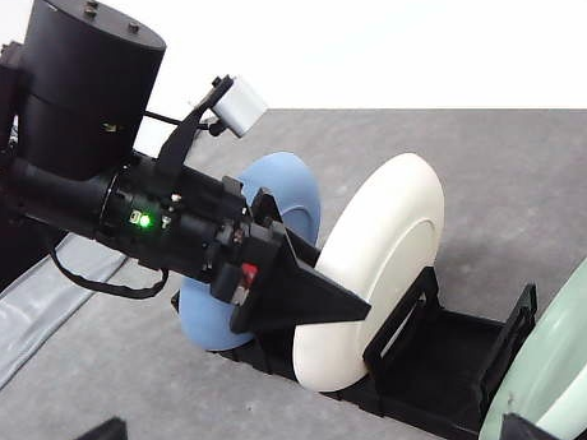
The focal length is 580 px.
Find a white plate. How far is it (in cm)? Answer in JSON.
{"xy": [384, 237], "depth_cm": 38.6}
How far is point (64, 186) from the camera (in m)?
0.31
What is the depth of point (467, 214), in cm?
63.7
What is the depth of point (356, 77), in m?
0.88
